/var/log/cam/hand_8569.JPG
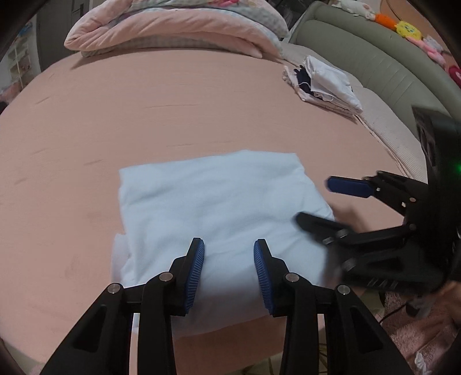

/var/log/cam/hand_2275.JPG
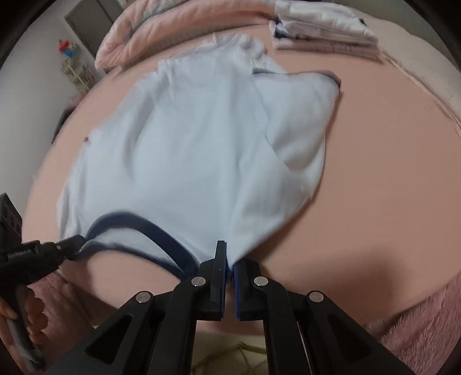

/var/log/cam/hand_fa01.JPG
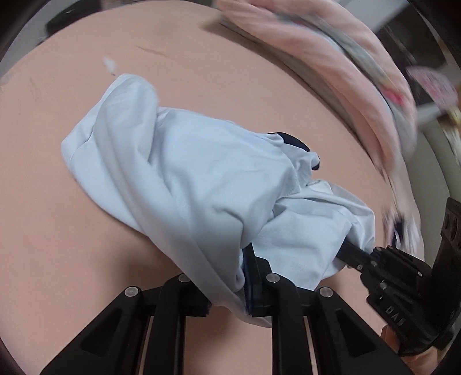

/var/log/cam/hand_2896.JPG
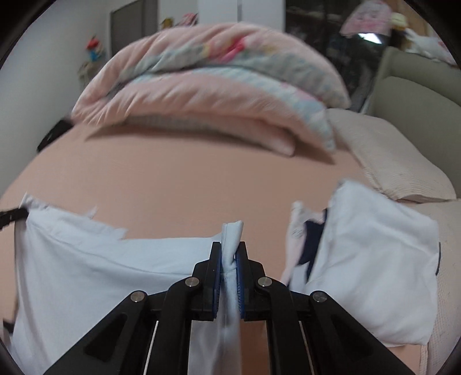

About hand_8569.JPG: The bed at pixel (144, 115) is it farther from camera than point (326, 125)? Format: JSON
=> {"value": false}
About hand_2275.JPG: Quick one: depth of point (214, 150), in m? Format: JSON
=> {"value_m": 0.148}
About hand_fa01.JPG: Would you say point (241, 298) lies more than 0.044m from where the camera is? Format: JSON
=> {"value": true}
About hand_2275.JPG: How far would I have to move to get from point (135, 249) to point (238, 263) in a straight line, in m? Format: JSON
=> {"value_m": 0.096}
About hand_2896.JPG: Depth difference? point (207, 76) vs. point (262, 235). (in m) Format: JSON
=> {"value_m": 0.090}
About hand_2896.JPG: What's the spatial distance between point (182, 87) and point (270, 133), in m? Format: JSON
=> {"value_m": 0.247}
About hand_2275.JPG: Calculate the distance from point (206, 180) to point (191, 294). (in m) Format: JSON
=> {"value_m": 0.092}
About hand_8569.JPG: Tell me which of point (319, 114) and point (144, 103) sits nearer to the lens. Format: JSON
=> {"value": "point (144, 103)"}
